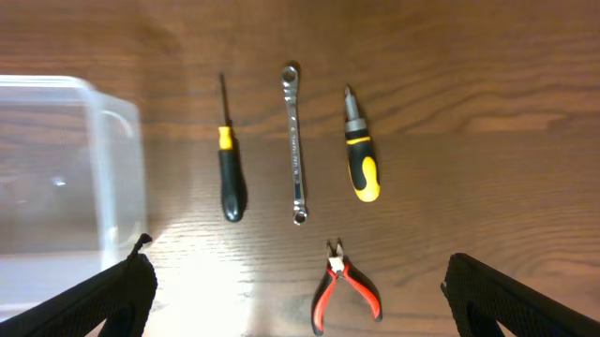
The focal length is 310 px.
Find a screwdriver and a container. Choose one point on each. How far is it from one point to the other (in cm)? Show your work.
Screwdriver: pixel (363, 169), depth: about 30.6 cm
Container: pixel (73, 207), depth: about 31.8 cm
Offset in the image plane: about 30.5 cm
Depth offset = 31.8 - 30.6 = 1.2 cm
Distance = sqrt(offset in the image plane^2 + depth offset^2) = sqrt(30.5^2 + 1.2^2) = 30.5 cm
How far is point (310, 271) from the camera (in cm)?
34.7
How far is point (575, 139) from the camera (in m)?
0.350
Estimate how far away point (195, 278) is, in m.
0.338
